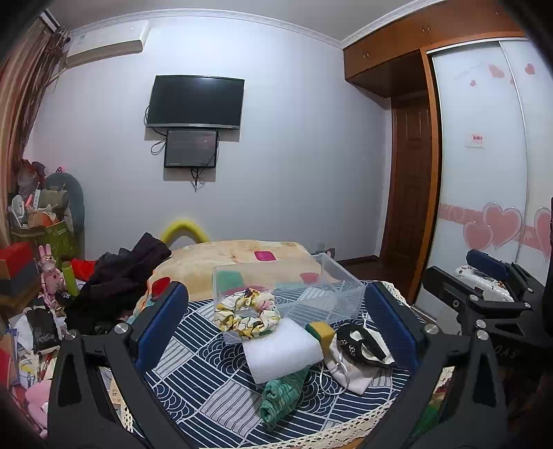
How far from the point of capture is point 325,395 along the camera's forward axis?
0.208 meters

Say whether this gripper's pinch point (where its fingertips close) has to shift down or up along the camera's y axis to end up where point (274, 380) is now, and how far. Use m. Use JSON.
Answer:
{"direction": "down", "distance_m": 0.128}

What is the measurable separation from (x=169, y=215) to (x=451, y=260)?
2.005 metres

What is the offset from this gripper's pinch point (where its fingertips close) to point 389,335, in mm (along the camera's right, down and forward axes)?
(53, 19, -51)

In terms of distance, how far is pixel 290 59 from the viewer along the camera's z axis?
152.6 centimetres

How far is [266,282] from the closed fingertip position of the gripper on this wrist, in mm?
341

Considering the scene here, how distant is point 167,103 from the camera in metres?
1.231

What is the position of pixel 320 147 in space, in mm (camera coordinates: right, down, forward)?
(402, -692, 1833)

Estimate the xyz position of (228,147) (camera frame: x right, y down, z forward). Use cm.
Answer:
(-37.1, -58.6, 154.8)

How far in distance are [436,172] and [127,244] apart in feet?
7.517

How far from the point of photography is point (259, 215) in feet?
5.798

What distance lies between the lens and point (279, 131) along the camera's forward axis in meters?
1.662

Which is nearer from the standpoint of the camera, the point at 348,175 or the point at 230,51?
the point at 230,51

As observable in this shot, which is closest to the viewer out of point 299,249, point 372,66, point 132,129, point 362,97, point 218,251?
point 218,251

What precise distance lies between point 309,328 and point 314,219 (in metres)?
1.753

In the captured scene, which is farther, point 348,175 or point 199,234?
point 348,175

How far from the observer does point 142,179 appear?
4.421 ft

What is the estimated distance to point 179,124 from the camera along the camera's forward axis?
51.42 inches

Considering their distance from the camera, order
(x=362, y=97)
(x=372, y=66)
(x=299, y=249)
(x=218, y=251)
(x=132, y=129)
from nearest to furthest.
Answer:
(x=218, y=251)
(x=299, y=249)
(x=132, y=129)
(x=372, y=66)
(x=362, y=97)

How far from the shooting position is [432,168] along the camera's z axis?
3.504 ft

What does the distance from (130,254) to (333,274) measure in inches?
34.92

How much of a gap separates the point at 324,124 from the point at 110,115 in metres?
1.868

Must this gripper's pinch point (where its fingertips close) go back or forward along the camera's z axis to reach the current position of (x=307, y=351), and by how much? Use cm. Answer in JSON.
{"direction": "forward", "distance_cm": 6.1}

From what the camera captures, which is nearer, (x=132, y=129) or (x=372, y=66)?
(x=132, y=129)

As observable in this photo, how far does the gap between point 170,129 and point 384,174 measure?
222.1 centimetres

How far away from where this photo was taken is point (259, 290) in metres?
0.456

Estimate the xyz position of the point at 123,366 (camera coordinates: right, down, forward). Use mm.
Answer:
(-51, 48, 44)
